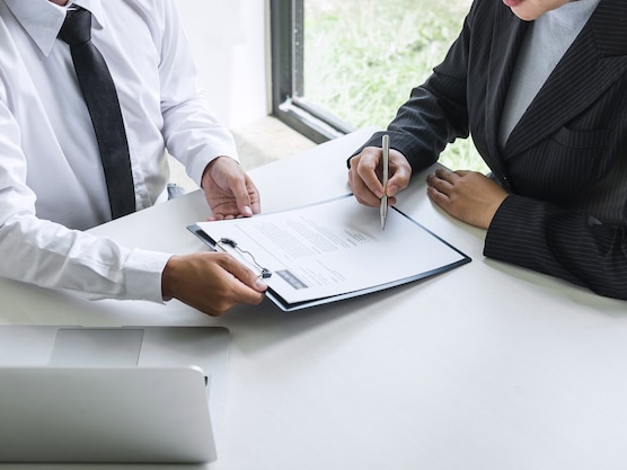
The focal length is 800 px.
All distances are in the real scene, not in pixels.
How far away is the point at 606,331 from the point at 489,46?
0.61 metres

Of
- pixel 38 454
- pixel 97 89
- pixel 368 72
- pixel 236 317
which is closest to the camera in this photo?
pixel 38 454

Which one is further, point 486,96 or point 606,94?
point 486,96

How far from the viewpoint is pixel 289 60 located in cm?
326

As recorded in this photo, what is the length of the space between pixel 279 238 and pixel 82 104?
0.47 metres

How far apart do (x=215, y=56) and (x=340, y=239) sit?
1892mm

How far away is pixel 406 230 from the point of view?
141cm

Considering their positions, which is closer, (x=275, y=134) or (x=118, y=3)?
(x=118, y=3)

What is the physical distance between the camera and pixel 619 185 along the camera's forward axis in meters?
1.37

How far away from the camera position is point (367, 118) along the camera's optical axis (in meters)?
3.22

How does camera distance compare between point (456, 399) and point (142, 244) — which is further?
point (142, 244)

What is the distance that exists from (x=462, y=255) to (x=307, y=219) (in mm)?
279

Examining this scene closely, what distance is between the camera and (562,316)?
1244 mm

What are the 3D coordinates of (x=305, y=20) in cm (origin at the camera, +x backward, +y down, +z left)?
(-316, -84, 3)

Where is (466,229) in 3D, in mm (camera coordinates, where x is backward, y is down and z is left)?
(-1442, -10, -273)

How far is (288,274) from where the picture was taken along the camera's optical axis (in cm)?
128

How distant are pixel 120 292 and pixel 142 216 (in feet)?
0.78

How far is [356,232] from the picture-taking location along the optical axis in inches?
55.0

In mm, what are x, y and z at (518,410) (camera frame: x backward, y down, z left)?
(-1081, 236, -274)

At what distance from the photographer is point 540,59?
146 centimetres

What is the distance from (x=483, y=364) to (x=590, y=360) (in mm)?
156

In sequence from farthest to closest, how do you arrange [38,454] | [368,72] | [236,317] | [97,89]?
1. [368,72]
2. [97,89]
3. [236,317]
4. [38,454]

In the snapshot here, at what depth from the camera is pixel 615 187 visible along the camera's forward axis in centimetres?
138
